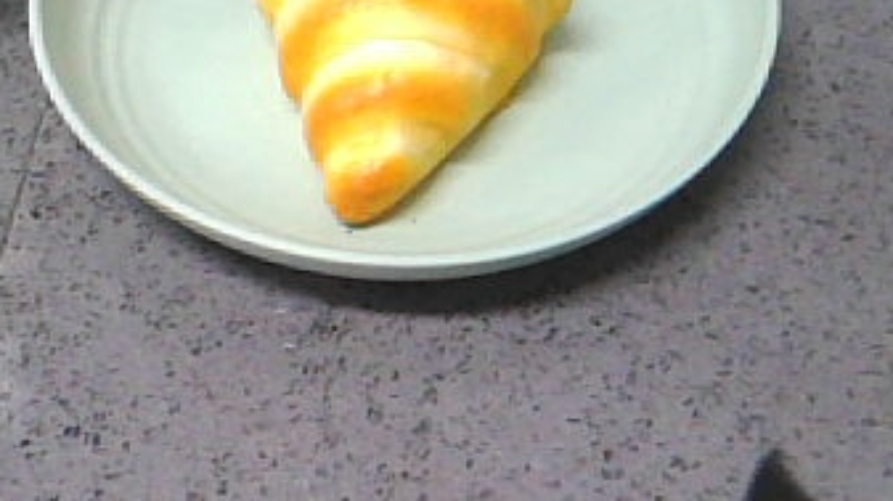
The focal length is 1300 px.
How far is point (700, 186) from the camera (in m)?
0.338
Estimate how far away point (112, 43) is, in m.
0.360
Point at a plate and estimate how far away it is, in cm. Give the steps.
Pixel: (152, 38)
Opposite edges: (30, 18), (777, 18)
Apparent size = 777 - 30 = 747 px
Actual size ≈ 19.2 cm
Depth = focal length * actual size / apparent size = 1300 * 19.2 / 747 = 33.4 cm
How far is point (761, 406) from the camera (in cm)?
29.9
